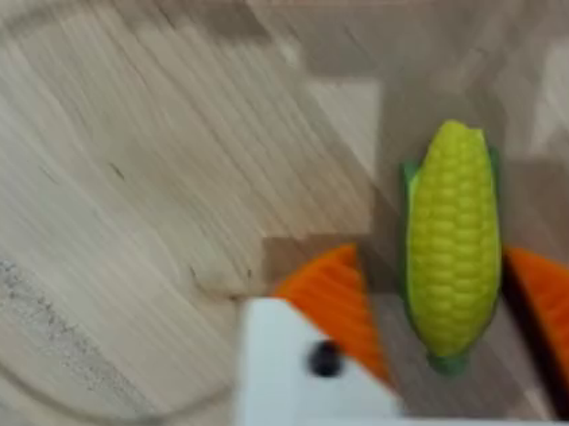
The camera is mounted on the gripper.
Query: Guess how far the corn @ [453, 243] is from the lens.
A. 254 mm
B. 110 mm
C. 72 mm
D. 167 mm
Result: D. 167 mm
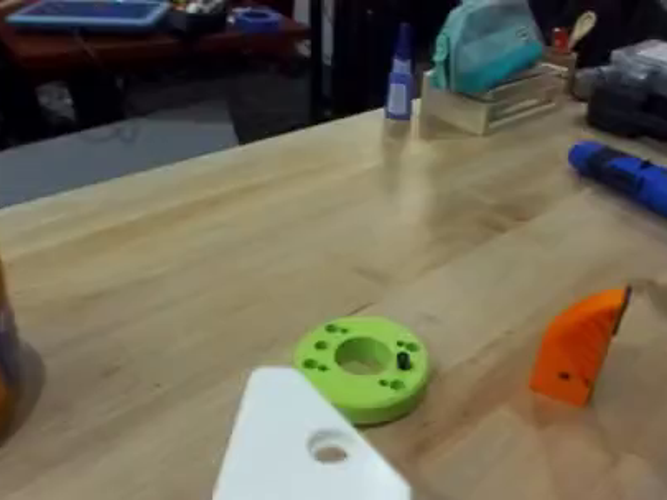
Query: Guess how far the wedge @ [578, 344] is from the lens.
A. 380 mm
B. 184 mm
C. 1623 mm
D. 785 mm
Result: A. 380 mm
